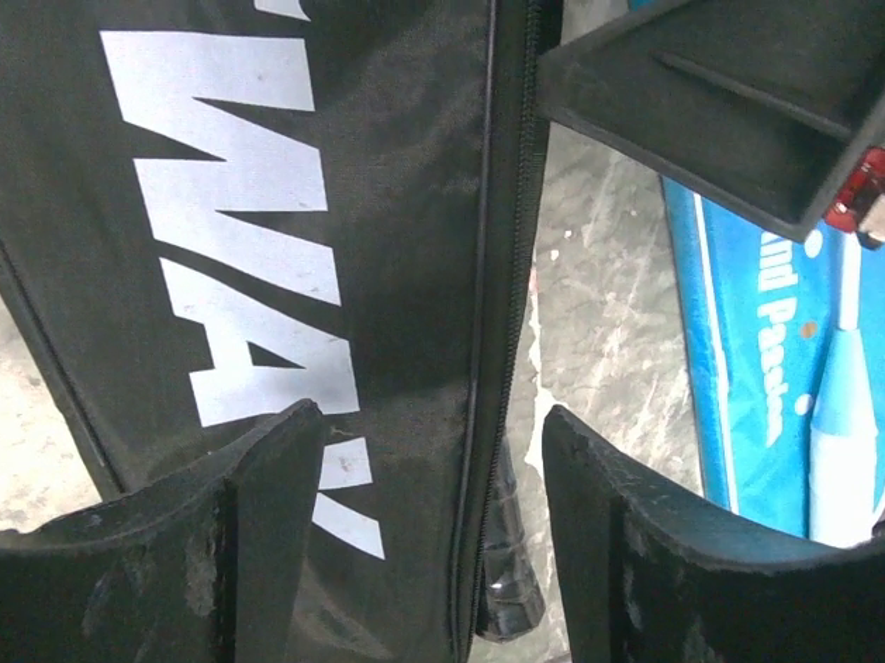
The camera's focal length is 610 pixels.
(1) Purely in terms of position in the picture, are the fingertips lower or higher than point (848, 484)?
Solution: higher
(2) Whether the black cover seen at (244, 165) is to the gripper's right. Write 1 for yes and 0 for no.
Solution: 0
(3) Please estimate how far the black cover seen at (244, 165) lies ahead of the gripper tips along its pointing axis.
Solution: 6.0 centimetres
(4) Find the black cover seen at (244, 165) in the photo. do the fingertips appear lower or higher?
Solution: lower
